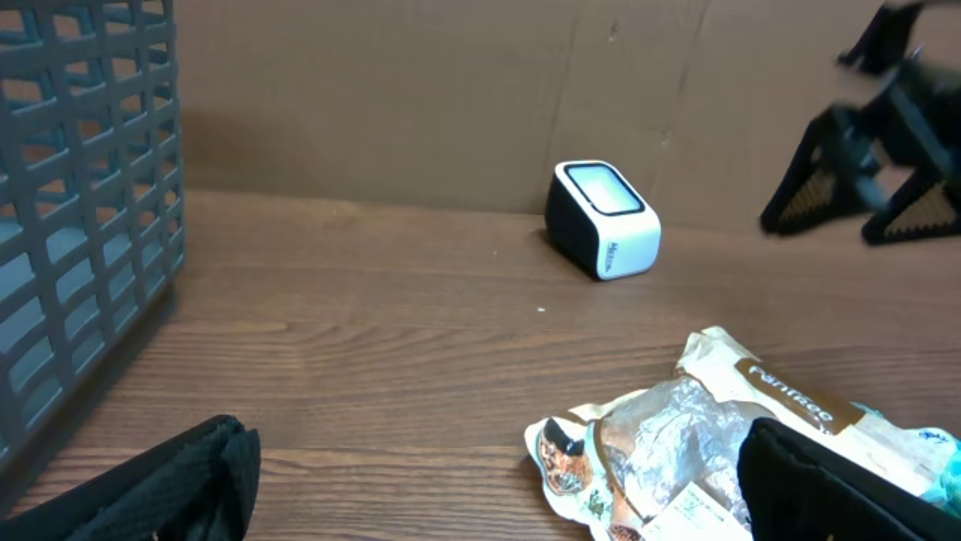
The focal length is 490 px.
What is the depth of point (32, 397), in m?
0.229
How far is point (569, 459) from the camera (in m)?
0.282
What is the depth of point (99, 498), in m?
0.064
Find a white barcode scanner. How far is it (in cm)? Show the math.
Location: (602, 220)
Edges: (554, 171), (643, 271)
Size in the image = √((643 − 554)² + (271 − 171)²) = 134 px
Real size ≈ 14.5 cm
Distance from the camera = focal length × real size ÷ size in the image = 490 × 14.5 ÷ 134 = 53.0 cm
